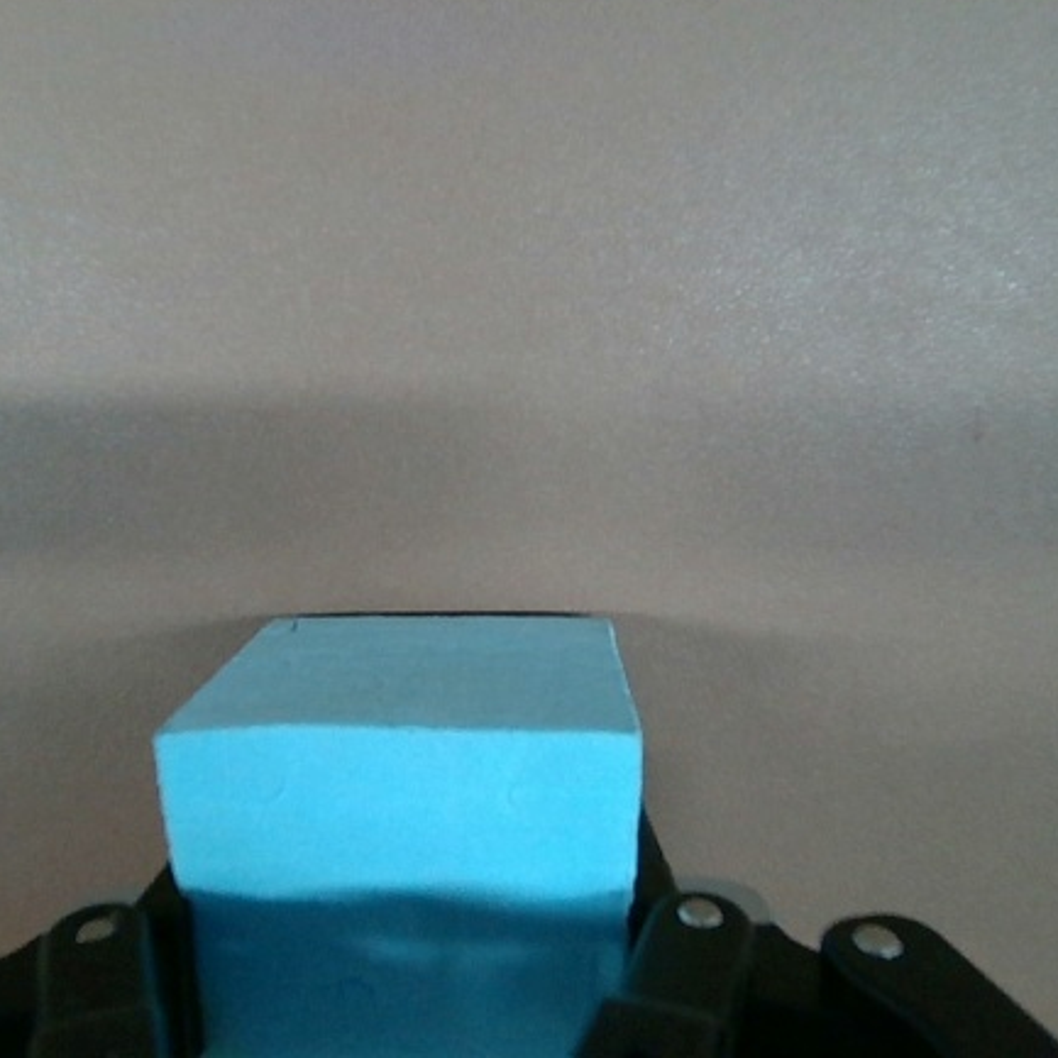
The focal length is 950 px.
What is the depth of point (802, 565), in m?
0.176
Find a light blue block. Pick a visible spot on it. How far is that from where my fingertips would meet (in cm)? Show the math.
Where the fingertips would meet: pixel (429, 819), depth: about 16.4 cm
Light blue block: pixel (401, 795), depth: about 11.1 cm
Ahead = object depth - fingertip depth = 11.1 - 16.4 = -5.3 cm
Right of the fingertips: about 0.0 cm
Down from the fingertips: about -2.2 cm
Total distance = sqrt(ahead^2 + right^2 + down^2) = sqrt((-5.3)^2 + 0.0^2 + (-2.2)^2) = 5.7 cm
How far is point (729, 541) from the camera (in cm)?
17.6
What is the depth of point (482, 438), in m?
0.173
